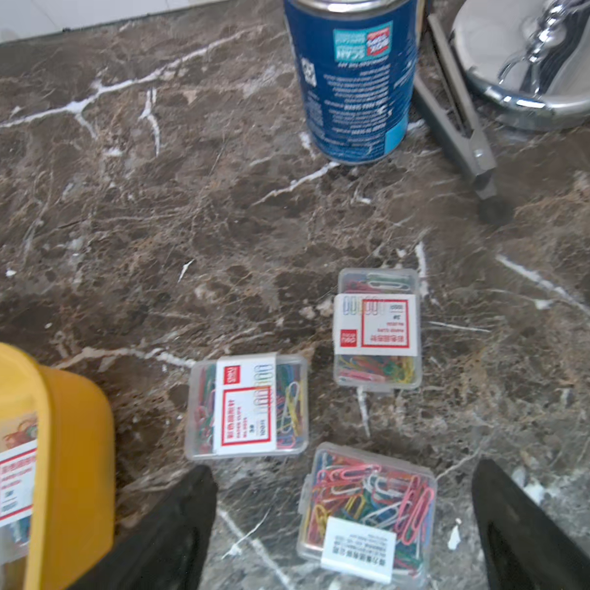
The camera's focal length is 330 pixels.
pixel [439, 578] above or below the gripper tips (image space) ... below
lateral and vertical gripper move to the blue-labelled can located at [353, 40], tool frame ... right: 3 millimeters and up: 122 millimeters
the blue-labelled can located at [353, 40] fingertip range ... 193 millimeters
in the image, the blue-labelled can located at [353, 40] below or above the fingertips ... above
